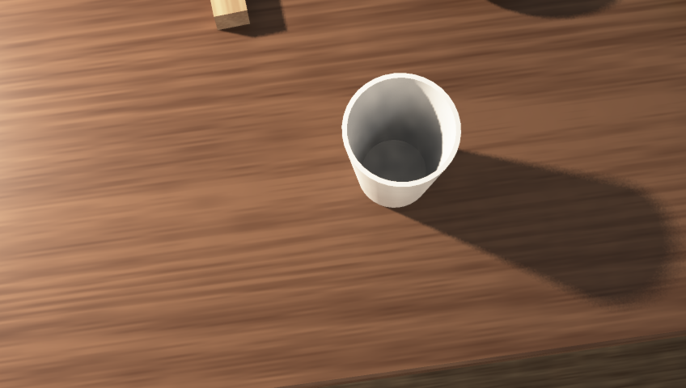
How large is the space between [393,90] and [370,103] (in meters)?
0.02

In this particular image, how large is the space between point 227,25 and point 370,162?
14.3cm

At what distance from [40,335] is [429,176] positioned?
28.7cm

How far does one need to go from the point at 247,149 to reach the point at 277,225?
0.193 ft

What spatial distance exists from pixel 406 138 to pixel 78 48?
0.796 ft

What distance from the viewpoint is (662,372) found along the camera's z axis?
134.8 cm

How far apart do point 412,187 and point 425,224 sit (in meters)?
0.09

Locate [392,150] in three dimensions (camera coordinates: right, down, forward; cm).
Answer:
(3.4, -3.0, 76.7)

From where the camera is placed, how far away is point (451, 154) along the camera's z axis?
665 mm

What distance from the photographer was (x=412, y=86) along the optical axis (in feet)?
2.25

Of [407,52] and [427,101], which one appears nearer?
[427,101]

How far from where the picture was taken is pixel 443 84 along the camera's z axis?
78.3 centimetres

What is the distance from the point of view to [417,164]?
2.508ft

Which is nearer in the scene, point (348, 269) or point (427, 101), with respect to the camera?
point (427, 101)

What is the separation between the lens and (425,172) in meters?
0.76

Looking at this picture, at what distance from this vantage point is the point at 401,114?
28.64 inches

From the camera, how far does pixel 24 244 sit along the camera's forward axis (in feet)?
2.48

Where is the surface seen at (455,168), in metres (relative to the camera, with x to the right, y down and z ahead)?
(0.078, -0.018, 0.768)

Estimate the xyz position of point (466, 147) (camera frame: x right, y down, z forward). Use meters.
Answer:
(0.086, -0.032, 0.771)

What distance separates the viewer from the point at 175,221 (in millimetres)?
759

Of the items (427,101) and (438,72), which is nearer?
(427,101)
